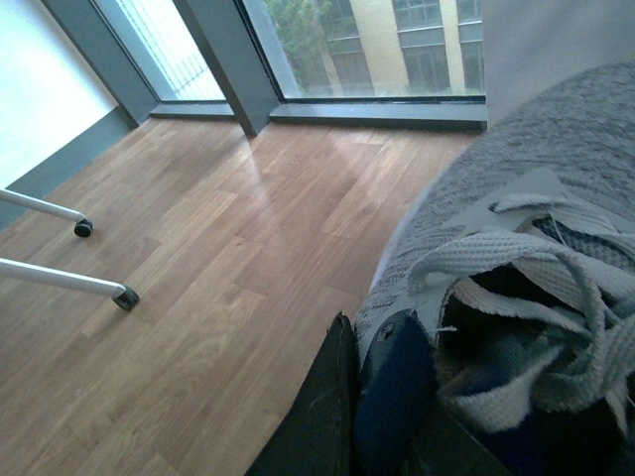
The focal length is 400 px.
What's the depth to the point at column 314, row 373? Report lengths in centimetres.
=> 7.6 cm
does the point at column 337, row 157 exceed 200 cm in distance from the camera
=> no
Would you say the point at column 122, row 246 or the point at column 30, row 387 is farther from the camera?
=> the point at column 122, row 246
In this picture, how far from the camera is the point at column 220, row 157? Report lengths in centimetres.
=> 144.4 cm
